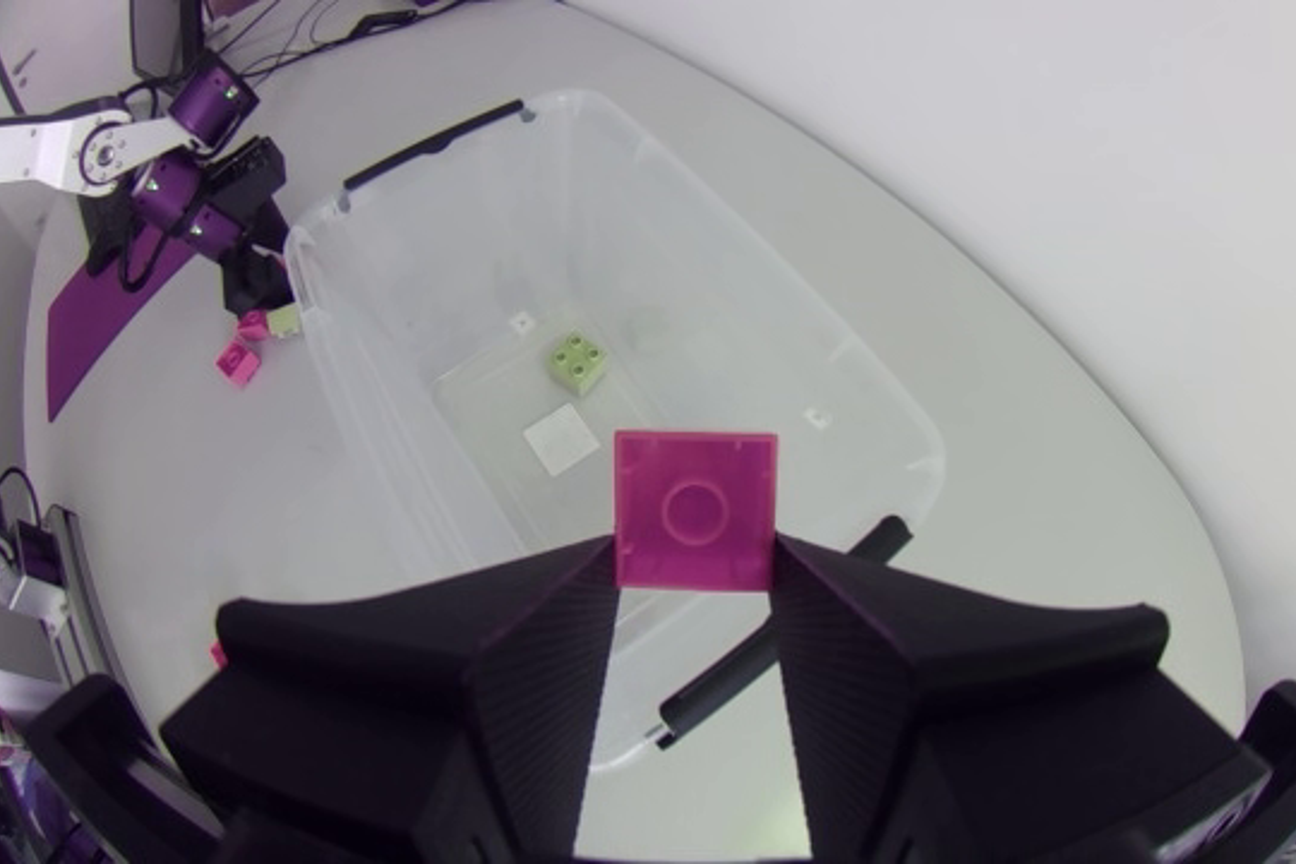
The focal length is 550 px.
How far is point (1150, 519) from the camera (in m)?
0.403
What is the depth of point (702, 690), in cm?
15.0
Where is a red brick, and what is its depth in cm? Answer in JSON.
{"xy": [692, 507], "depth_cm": 10.1}
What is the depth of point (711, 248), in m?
0.251
